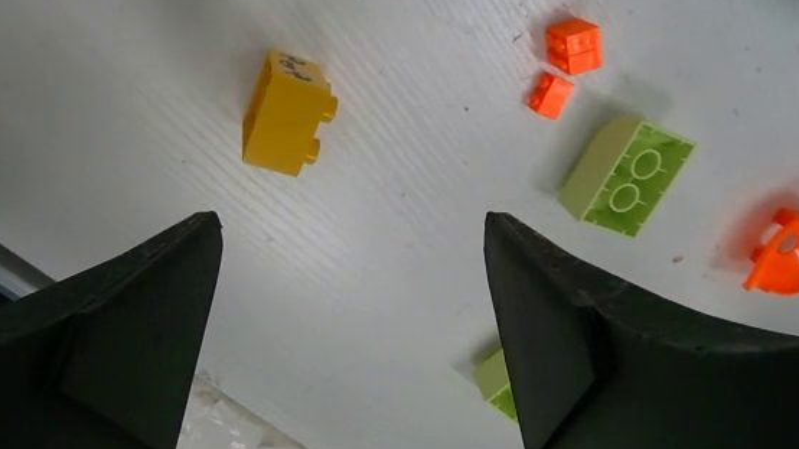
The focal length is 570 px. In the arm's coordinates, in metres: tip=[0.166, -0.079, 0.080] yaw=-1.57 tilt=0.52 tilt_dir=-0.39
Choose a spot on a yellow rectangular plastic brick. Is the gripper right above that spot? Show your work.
Yellow rectangular plastic brick: pixel (287, 114)
Spot straight below the gripper: (323, 156)
Gap right in the picture: about -0.011 m
Gap up in the picture: about 0.016 m
Picture right, in the arm's axes = (cos(yaw), sin(yaw)) = (cos(-1.57), sin(-1.57)) = (0.001, -1.000)
Picture up, in the arm's axes = (-sin(yaw), cos(yaw)) = (1.000, 0.001)
Move = gap right * picture right + gap up * picture up = -0.011 * (0.001, -1.000) + 0.016 * (1.000, 0.001) = (0.016, 0.011) m
Goal = tip + move = (0.166, -0.079) + (0.016, 0.011) = (0.182, -0.068) m
Length of the move = sqrt(0.016^2 + 0.011^2) = 0.019 m
Lined up (within 0.02 m)? 0.019 < 0.02, so yes
